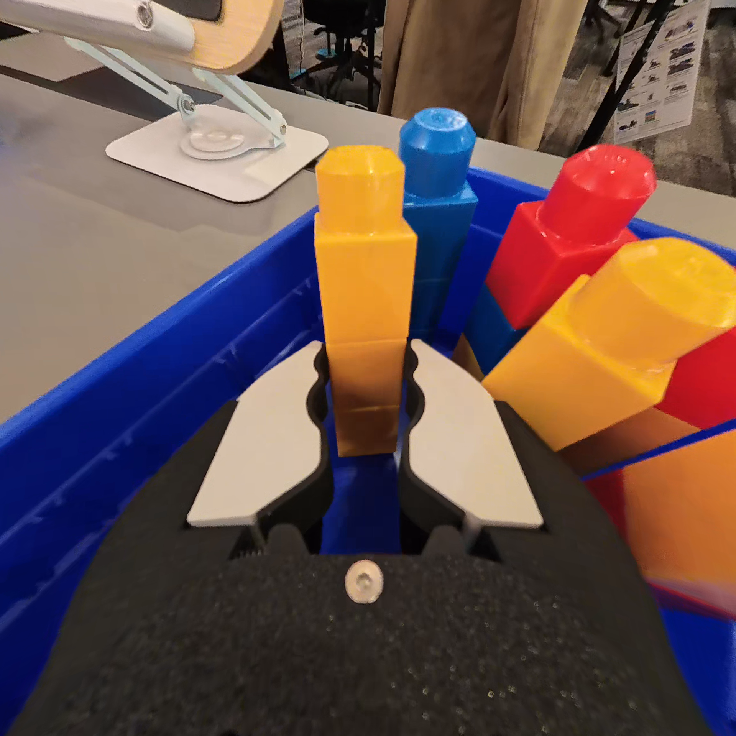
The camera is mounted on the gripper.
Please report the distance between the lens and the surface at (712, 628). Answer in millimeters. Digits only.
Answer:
108
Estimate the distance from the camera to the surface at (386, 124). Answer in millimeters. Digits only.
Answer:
417
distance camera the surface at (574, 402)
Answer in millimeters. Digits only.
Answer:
88
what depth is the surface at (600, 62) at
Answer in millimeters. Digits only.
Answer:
2775
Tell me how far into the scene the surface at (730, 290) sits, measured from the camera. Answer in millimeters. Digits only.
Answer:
62
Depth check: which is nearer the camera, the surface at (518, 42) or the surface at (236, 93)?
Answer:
surface at (236, 93)
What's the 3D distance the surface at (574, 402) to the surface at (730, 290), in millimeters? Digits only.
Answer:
39
